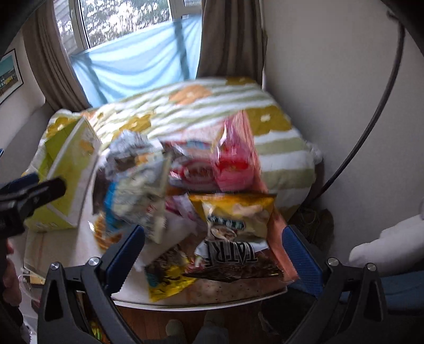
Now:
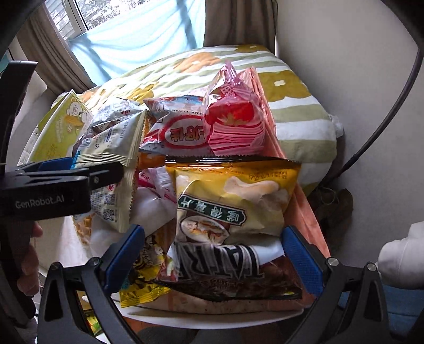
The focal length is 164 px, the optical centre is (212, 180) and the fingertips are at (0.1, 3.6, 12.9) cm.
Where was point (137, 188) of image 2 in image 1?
[165, 211]
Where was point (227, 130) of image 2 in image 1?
[230, 174]
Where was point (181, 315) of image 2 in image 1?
[197, 306]
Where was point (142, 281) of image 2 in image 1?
[169, 279]
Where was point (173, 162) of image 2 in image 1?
[195, 194]
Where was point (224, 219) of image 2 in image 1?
[234, 227]
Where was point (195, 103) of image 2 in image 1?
[202, 148]
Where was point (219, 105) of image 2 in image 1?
[226, 160]
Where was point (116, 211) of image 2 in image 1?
[153, 228]
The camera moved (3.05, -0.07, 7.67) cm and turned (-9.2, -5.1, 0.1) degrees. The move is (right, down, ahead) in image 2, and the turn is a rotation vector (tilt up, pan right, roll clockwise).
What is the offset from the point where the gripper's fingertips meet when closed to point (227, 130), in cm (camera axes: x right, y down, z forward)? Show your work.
Same point in image 1: (230, 174)
Lens distortion: small
Corrected for the turn = (230, 174) rotated by (9.2, 5.1, -0.1) degrees = (245, 147)
Parallax in x = 245 - 227 = 18 px
Pixels from centre = 245 - 212 = 33 px
Depth = (focal length * move right - pixels from centre * move ahead) / parallax = (164 * 3.05 - 33 * 7.67) / 18 = (500.2 - 253.11) / 18 = 247.09 / 18 = 13.7 cm
Right of the camera = (x - centre x) * depth / focal length = (227 - 212) * 13.7 / 164 = 1.3 cm
Down from the camera = (y - centre y) * depth / focal length = (130 - 180) * 13.7 / 164 = -4.2 cm
From the fingertips = (right, down, depth) - fingertips = (1.3, -4.2, 13.7) - (0.1, 3.6, 12.9) = (1.2, -7.8, 0.8) cm
Would the fingertips close on that exact spot? no
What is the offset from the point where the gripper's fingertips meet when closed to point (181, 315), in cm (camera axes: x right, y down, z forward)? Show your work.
Same point in image 1: (197, 306)
Lens distortion: too large to triangulate
Depth by eye ~ 12.9 cm
Right of the camera ~ -3.3 cm
Down from the camera ~ 14.6 cm
From the fingertips = (right, down, depth) - fingertips = (-3.3, 14.6, 12.9) - (0.1, 3.6, 12.9) = (-3.4, 11.0, 0.0) cm
Would the fingertips close on that exact spot? no
